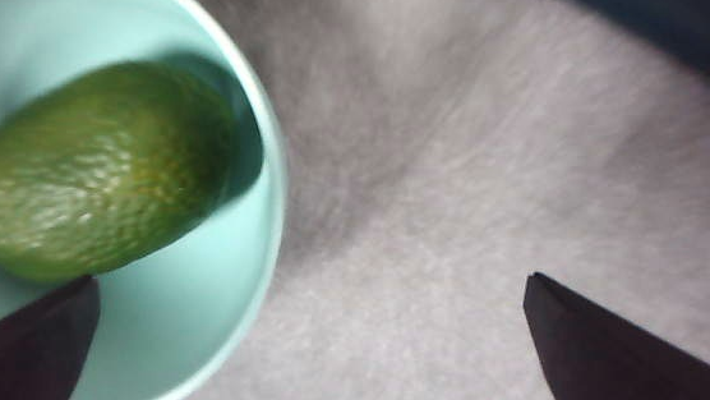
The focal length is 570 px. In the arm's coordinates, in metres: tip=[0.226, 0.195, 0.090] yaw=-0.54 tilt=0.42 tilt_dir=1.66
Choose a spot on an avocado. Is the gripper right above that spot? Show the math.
Avocado: pixel (97, 184)
Where the gripper would land: (364, 240)
Offset right in the image ≈ -0.055 m
Offset up in the image ≈ 0.021 m
Image right, in the arm's axes = (cos(yaw), sin(yaw)) = (cos(-0.54), sin(-0.54)) = (0.858, -0.514)
Image up, in the arm's axes = (-sin(yaw), cos(yaw)) = (0.514, 0.858)
Move = offset right × image right + offset up × image up = -0.055 × (0.858, -0.514) + 0.021 × (0.514, 0.858) = (-0.036, 0.046) m
New position = tip + move = (0.226, 0.195) + (-0.036, 0.046) = (0.190, 0.241) m
Length of the move = √((-0.036)² + 0.046²) = 0.058 m
Lined up (within 0.02 m)? 0.058 ≥ 0.02, so no
